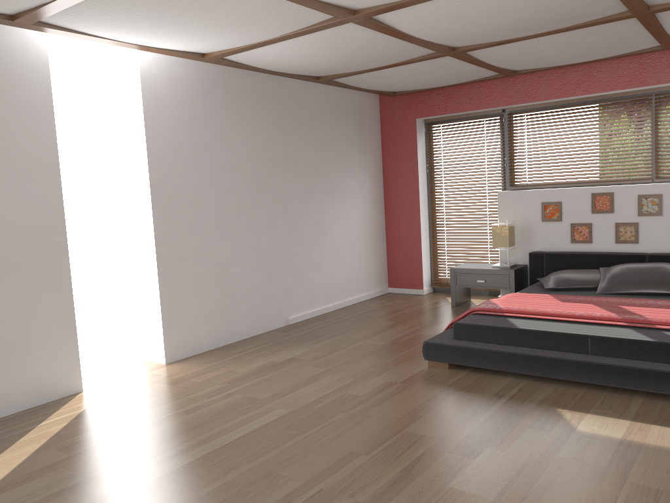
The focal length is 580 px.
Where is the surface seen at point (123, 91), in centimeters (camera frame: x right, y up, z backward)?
(-167, 126, -458)

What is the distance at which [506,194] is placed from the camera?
20.3ft

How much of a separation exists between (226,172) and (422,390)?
2.62 metres

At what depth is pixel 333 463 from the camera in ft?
9.12

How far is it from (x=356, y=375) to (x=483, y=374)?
0.87m

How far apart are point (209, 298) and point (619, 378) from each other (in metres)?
3.20

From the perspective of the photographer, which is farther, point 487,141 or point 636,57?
point 487,141

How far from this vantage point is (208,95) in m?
4.96

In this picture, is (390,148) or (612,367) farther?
(390,148)

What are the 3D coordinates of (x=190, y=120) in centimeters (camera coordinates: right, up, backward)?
(-120, 109, -482)

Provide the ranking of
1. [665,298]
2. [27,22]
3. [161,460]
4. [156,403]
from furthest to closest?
[665,298], [156,403], [27,22], [161,460]

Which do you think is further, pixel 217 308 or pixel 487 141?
pixel 487 141

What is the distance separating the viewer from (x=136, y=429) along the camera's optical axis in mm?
3344

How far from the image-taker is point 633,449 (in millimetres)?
2744

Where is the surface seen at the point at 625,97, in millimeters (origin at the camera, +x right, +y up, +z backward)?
(2842, 1509, -5683)

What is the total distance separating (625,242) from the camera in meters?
5.54

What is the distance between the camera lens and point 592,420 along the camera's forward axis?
3105mm

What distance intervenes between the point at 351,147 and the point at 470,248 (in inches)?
71.6

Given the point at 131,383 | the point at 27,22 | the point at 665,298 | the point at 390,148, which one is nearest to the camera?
the point at 27,22

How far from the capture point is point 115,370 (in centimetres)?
457

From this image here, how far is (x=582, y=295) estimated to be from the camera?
4.91 m

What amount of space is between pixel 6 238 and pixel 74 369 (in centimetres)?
101

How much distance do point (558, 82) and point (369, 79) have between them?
194 centimetres
